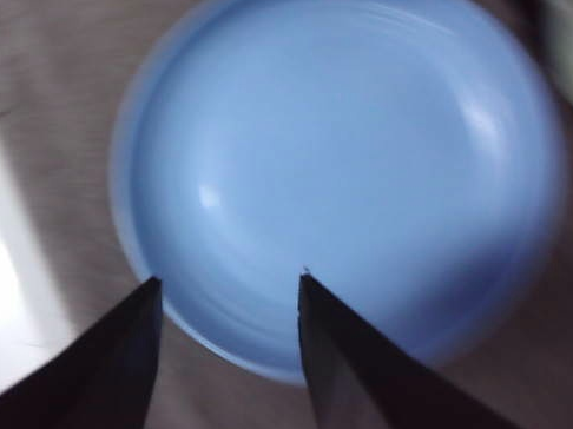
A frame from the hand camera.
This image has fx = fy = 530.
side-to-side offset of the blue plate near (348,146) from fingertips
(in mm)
Probably 59 millimeters to the right.

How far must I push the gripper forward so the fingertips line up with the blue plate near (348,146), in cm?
14.4 centimeters along the approach axis.

